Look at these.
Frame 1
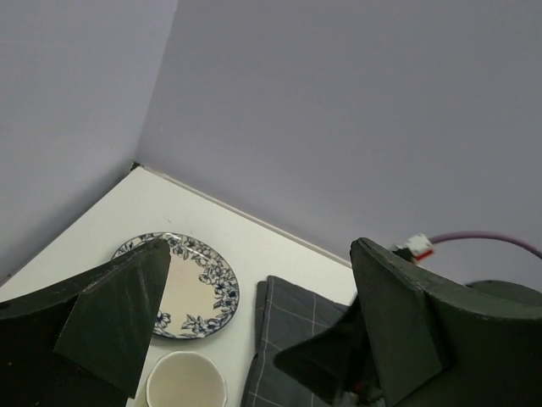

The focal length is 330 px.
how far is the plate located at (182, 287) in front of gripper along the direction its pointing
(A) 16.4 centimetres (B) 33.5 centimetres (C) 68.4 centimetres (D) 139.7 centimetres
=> (A) 16.4 centimetres
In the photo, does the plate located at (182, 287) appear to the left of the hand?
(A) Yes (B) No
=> (A) Yes
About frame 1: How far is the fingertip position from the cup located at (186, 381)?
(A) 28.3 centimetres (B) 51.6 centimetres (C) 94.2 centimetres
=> (A) 28.3 centimetres
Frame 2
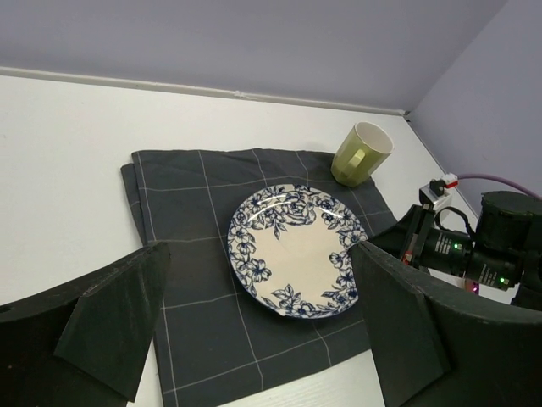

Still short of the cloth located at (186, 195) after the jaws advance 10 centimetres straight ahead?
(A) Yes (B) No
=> (A) Yes
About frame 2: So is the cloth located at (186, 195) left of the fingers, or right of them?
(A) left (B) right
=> (A) left
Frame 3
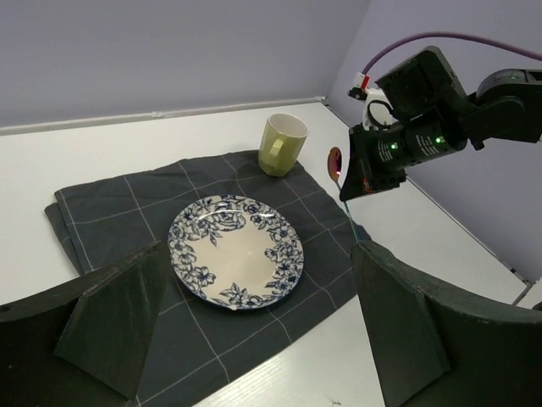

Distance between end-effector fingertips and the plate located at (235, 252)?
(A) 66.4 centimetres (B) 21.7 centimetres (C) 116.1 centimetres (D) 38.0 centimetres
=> (D) 38.0 centimetres
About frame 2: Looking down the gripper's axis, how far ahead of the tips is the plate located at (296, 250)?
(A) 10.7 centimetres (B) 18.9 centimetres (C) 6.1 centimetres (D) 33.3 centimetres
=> (B) 18.9 centimetres
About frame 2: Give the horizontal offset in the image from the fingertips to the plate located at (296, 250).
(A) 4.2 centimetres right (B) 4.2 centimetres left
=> (A) 4.2 centimetres right
